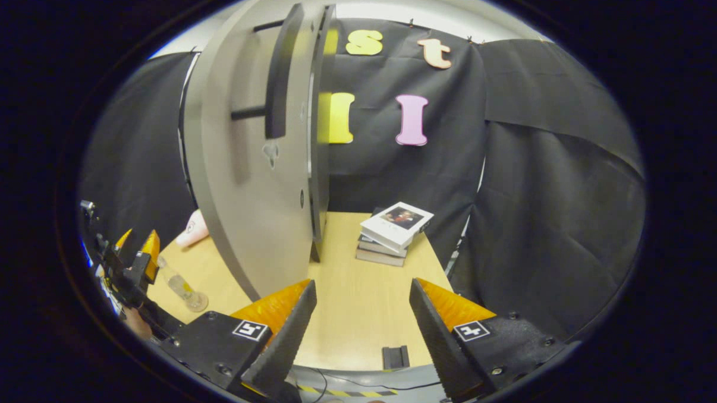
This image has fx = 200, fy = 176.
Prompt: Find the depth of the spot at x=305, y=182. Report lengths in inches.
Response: Relative to the camera, the spot at x=305, y=182 sits at a depth of 16 in.

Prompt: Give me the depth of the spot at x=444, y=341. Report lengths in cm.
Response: The spot at x=444, y=341 appears at a camera distance of 6 cm.

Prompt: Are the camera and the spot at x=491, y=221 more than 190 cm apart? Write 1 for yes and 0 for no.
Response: 0

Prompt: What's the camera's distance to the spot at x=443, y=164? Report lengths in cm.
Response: The spot at x=443, y=164 appears at a camera distance of 85 cm.

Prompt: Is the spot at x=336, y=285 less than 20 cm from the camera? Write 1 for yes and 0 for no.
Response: 0

